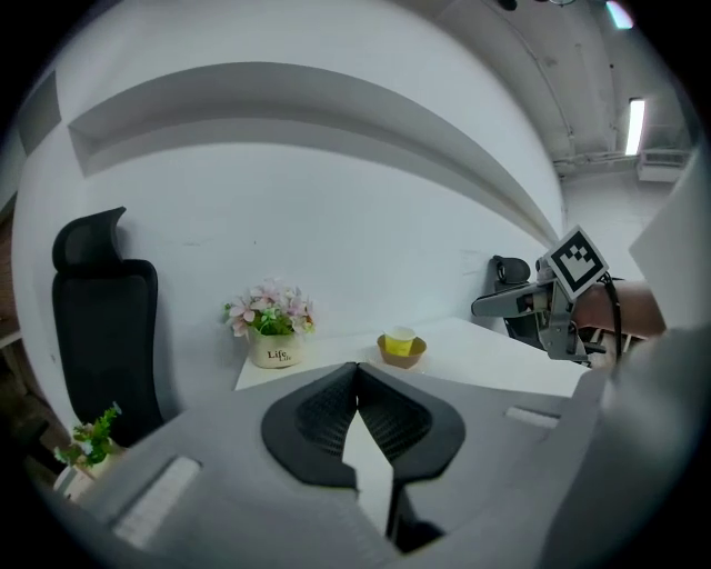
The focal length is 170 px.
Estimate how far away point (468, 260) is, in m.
0.715
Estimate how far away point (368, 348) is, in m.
0.451
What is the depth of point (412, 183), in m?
0.540
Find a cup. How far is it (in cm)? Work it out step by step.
Pixel: (398, 338)
Endpoints: (384, 341), (412, 341)
Size in the image = 412 - 384 = 28 px
Real size ≈ 6.3 cm
Distance from the camera = focal length · real size / size in the image = 170 · 6.3 / 28 = 38.2 cm
